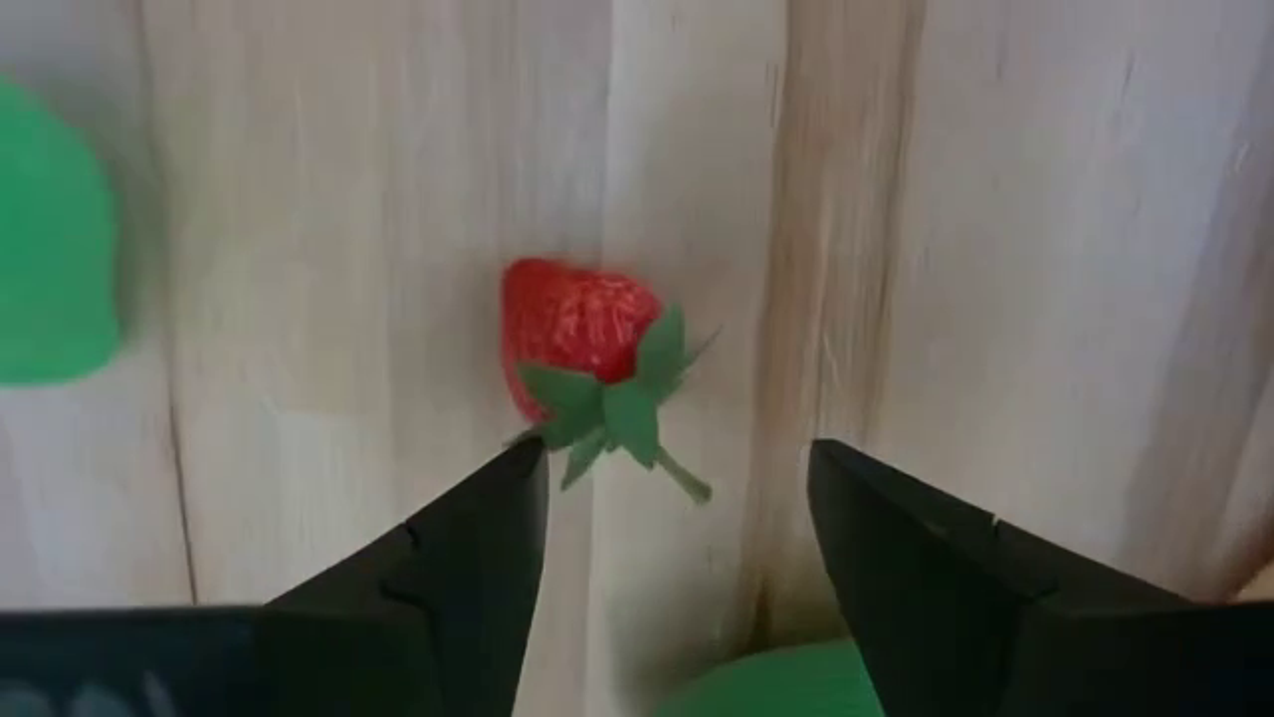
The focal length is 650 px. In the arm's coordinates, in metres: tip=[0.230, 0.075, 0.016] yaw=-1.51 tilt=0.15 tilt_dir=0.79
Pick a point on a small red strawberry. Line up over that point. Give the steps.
Small red strawberry: at (584, 341)
Spot straight below the gripper: (699, 412)
Error right in the image ≈ -0.020 m
Error up in the image ≈ 0.018 m
Image right, in the arm's axes = (cos(yaw), sin(yaw)) = (cos(-1.51), sin(-1.51)) = (0.061, -0.998)
Image up, in the arm's axes = (-sin(yaw), cos(yaw)) = (0.998, 0.061)
Move = error right * image right + error up * image up = -0.020 * (0.061, -0.998) + 0.018 * (0.998, 0.061) = (0.017, 0.021) m
Target = tip + move = (0.230, 0.075) + (0.017, 0.021) = (0.247, 0.096) m
Distance to move = sqrt(0.017^2 + 0.021^2) = 0.027 m
Lined up already (within 0.02 m)? 0.027 >= 0.02, so no
